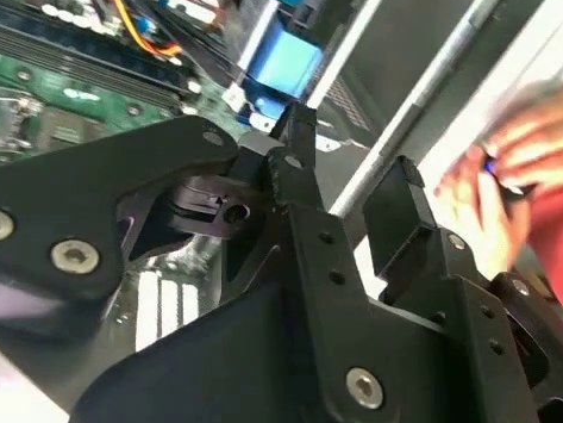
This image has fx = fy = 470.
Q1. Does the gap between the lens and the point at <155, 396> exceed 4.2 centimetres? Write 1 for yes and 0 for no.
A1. 1

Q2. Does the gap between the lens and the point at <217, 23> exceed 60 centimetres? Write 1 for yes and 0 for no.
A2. 0

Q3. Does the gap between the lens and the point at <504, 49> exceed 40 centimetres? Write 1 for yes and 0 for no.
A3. 0

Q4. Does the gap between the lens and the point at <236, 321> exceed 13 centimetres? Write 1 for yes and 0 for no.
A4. 0

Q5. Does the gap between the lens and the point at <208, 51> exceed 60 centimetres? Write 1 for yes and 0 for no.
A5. 0

